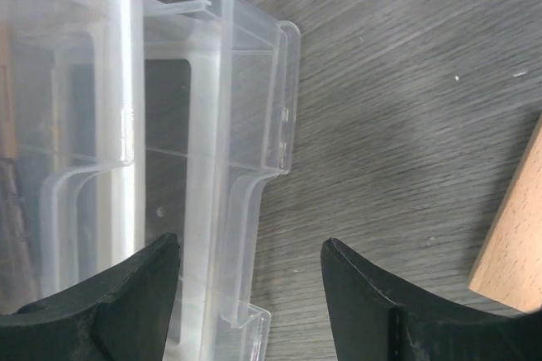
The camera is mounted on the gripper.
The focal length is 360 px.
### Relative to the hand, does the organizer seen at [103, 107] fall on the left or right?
left

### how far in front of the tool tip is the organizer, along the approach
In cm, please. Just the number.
4.3

